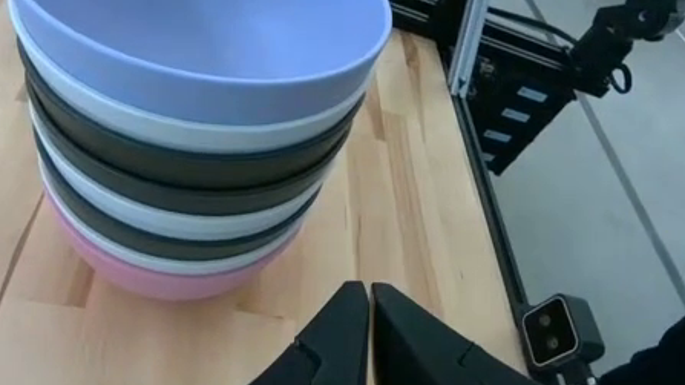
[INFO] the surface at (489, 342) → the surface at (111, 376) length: 10.6 in
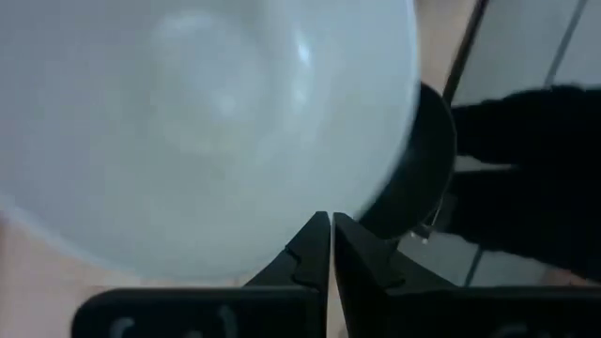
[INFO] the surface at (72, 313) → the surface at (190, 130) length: 7.7 in
